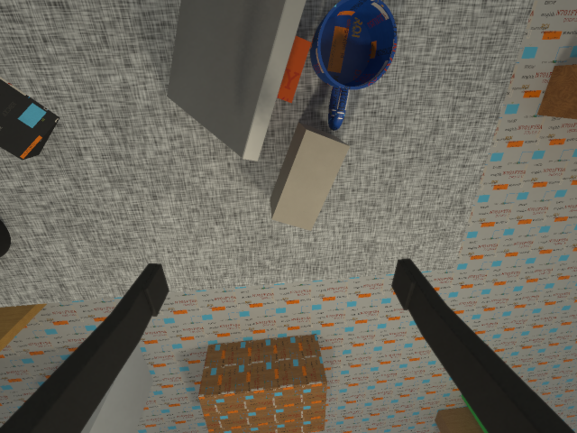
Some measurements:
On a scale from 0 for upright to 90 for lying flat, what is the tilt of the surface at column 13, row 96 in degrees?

66 deg.

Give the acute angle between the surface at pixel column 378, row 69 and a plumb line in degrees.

2 deg.

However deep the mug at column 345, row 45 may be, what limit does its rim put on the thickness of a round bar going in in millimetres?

67 mm.

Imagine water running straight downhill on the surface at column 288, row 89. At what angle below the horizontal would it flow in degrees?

0 deg.

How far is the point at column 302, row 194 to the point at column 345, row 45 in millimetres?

162 mm.

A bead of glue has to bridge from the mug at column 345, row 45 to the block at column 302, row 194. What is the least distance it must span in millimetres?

7 mm.

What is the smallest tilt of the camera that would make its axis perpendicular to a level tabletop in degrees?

27 deg.

